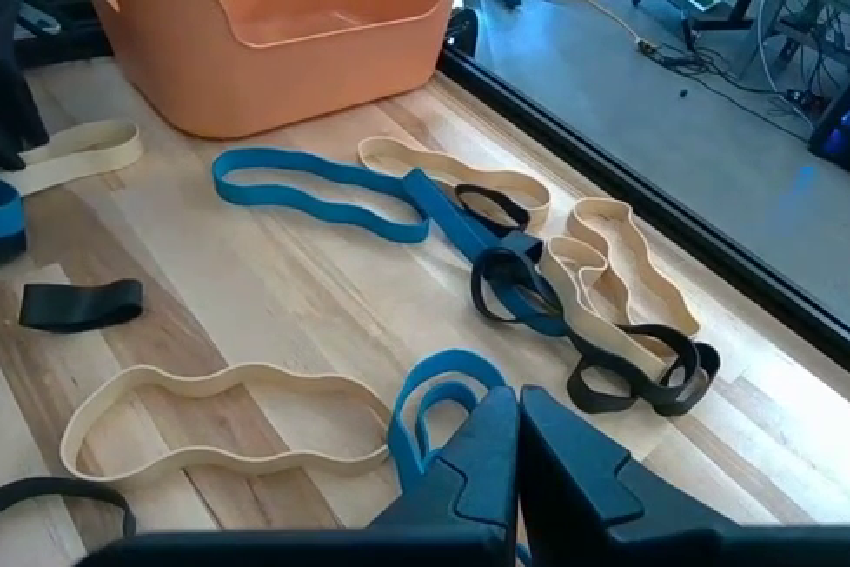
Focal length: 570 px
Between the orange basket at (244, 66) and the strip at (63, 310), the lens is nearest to the strip.
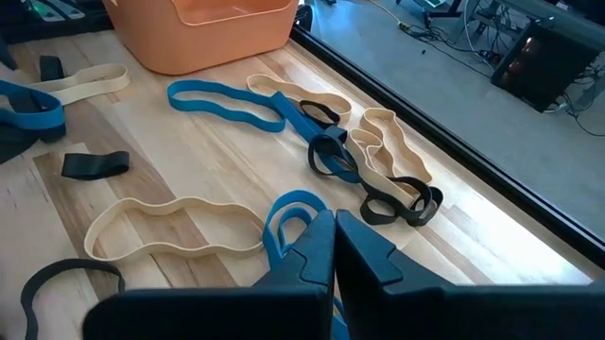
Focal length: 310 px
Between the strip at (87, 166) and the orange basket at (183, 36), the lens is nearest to the strip.
